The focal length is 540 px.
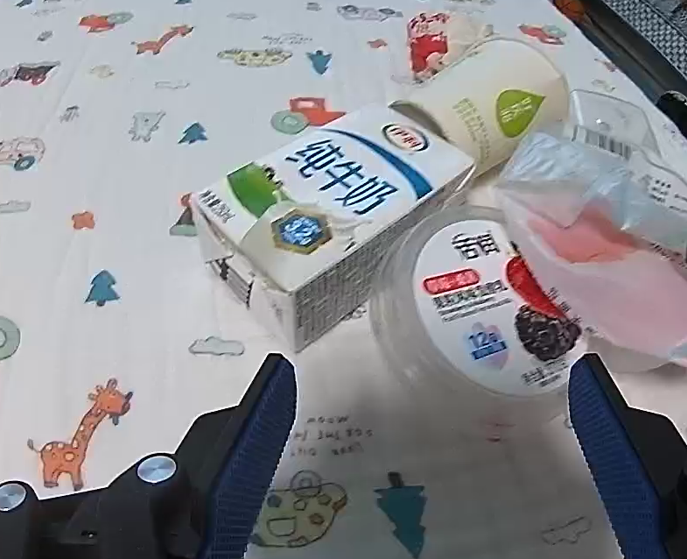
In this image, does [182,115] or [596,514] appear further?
[182,115]

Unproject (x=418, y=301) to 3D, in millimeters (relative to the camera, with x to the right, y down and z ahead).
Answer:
(25, 8, 178)

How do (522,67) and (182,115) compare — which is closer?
(522,67)

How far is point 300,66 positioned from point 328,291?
203 millimetres

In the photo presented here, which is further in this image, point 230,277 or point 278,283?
point 230,277

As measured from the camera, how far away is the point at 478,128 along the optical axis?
238 millimetres

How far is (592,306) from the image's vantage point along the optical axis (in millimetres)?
183

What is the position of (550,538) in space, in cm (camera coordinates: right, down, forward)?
(7.2, 9.7, 17.1)

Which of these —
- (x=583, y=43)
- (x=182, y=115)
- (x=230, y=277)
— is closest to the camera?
(x=230, y=277)

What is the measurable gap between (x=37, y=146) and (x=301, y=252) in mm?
199

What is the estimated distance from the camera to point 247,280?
20.6cm

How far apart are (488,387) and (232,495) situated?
111 mm

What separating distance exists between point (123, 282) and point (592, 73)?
369 mm

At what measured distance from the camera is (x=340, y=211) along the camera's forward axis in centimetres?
20.1

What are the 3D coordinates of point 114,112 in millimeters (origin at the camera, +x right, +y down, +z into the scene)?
(-142, -96, 295)

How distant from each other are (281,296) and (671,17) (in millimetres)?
1114

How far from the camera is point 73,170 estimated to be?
26.5 centimetres

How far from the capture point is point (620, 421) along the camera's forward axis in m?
0.092

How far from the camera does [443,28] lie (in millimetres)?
303

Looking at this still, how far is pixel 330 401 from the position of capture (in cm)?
20.2

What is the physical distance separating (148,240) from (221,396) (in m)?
0.086

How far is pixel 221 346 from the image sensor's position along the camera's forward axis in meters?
0.213

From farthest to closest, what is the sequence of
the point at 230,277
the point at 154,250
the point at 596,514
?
the point at 154,250 → the point at 230,277 → the point at 596,514
